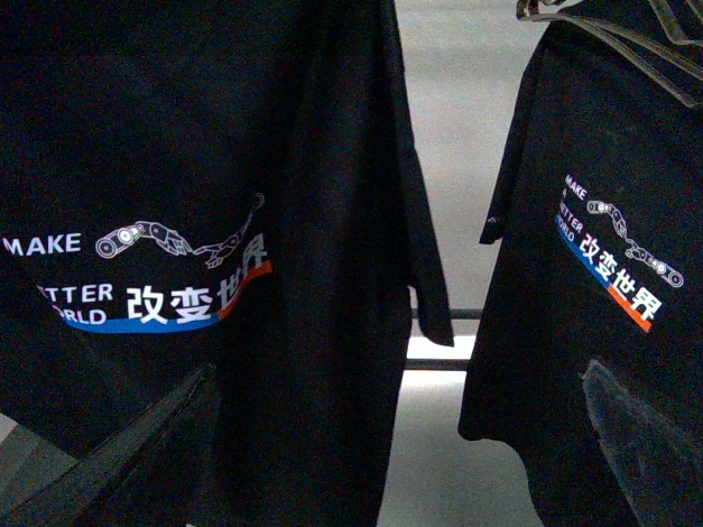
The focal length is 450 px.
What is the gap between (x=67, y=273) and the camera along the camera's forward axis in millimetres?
328

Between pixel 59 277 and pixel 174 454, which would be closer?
pixel 174 454

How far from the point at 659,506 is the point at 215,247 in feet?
0.953

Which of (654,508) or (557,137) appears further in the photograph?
(557,137)

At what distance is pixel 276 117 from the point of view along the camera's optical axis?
0.278 m

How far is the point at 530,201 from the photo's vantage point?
63.4 centimetres

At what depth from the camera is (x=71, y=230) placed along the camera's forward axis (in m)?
0.316

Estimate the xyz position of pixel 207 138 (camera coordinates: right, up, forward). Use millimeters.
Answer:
(-87, 76, 271)

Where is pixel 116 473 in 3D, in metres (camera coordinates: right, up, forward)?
(-0.036, -0.032, 0.067)

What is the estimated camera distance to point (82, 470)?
69 millimetres

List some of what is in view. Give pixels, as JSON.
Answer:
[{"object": "wire hook", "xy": [641, 39]}]

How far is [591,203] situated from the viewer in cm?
52.4

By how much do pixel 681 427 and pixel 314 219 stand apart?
0.263 m

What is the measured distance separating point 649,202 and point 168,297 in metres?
0.454

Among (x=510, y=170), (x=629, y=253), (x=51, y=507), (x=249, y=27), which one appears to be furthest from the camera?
(x=510, y=170)

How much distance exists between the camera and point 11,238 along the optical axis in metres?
0.319

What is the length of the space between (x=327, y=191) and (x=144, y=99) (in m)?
0.122

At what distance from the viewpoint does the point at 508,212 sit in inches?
27.31
